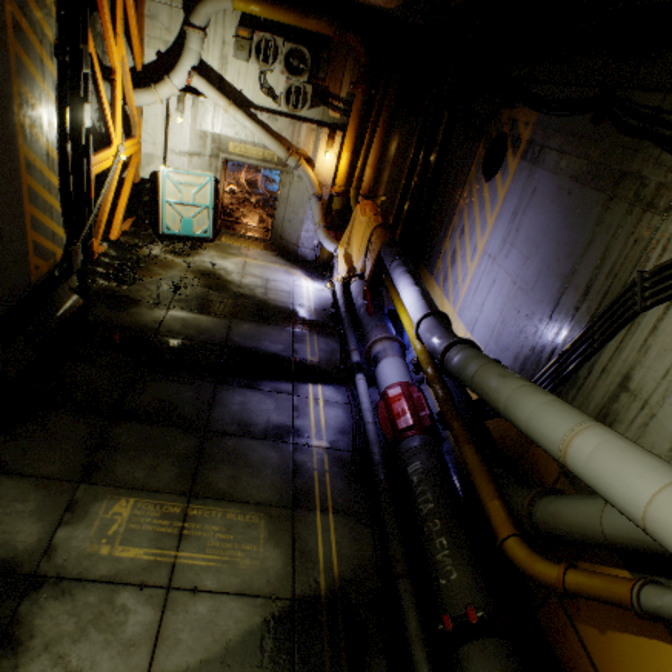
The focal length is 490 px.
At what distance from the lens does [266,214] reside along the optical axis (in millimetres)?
20356

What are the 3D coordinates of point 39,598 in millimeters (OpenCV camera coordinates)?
(-3231, 2863, 4936)

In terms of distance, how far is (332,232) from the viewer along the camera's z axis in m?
16.8

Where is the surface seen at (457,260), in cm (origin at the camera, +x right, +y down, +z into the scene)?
(254, -152, 1071)

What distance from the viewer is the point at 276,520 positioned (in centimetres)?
672

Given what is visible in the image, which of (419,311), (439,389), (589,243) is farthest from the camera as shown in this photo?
(419,311)

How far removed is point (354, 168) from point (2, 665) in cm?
1490

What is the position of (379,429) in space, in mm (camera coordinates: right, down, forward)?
(819, 1831, 9327)

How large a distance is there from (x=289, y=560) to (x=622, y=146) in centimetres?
660

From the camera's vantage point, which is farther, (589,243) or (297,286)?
(297,286)

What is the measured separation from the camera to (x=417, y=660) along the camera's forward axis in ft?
16.7

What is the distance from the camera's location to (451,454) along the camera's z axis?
29.1ft

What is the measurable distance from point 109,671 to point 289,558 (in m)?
2.41

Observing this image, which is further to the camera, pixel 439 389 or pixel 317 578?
pixel 439 389

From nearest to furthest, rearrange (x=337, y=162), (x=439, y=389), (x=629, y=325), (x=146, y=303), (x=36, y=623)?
(x=36, y=623), (x=629, y=325), (x=439, y=389), (x=146, y=303), (x=337, y=162)

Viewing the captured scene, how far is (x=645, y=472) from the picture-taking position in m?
3.48

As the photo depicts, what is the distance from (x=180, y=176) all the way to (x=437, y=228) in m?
8.21

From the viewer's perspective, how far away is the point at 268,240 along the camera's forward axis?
17770mm

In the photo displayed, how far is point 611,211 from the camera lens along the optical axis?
6.31 m

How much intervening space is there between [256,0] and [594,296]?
12423 mm

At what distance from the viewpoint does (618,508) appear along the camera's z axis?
3.62 m

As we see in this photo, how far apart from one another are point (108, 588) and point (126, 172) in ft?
46.2
